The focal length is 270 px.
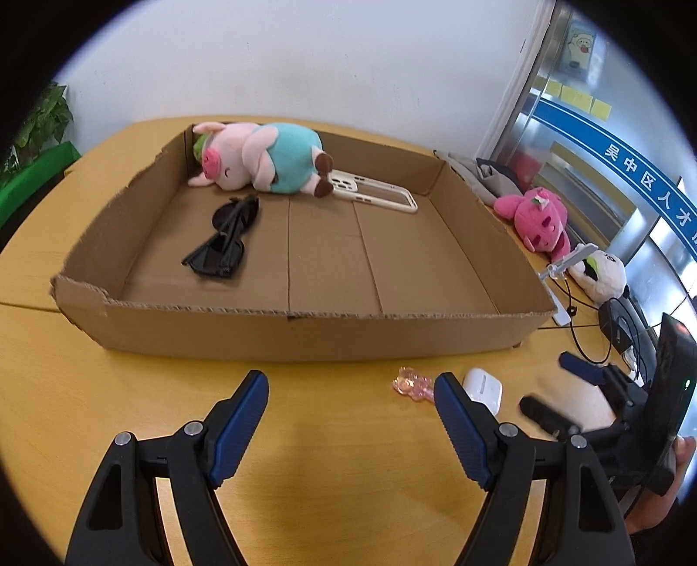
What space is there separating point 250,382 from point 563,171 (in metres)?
1.035

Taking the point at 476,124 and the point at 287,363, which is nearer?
the point at 287,363

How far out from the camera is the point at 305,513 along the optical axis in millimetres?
132

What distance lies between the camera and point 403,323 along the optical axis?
0.522 feet

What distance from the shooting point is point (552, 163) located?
2.133ft

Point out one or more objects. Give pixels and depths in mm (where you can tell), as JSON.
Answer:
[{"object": "white earbud case", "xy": [484, 388], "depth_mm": 206}, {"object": "clear pink charm", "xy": [412, 383]}, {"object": "pig plush", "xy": [257, 157], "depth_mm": 274}, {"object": "pink plush", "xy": [540, 220], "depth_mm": 441}, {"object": "cream phone case", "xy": [375, 194], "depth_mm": 401}, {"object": "panda plush", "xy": [601, 272]}]

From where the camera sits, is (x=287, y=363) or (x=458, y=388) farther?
(x=287, y=363)

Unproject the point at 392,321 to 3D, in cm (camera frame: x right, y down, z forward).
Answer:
(2.4, 1.1, 15.2)

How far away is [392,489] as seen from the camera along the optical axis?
0.507 ft

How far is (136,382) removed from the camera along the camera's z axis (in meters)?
0.150

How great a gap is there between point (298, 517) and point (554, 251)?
0.662 m

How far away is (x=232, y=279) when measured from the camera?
228 millimetres

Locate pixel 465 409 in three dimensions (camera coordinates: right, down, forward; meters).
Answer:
(0.040, 0.037, 0.081)

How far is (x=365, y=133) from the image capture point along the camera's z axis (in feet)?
2.454

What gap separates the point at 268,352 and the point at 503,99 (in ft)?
3.696

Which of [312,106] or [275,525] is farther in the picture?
[312,106]

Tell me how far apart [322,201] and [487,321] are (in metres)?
0.272

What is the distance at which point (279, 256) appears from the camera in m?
0.262
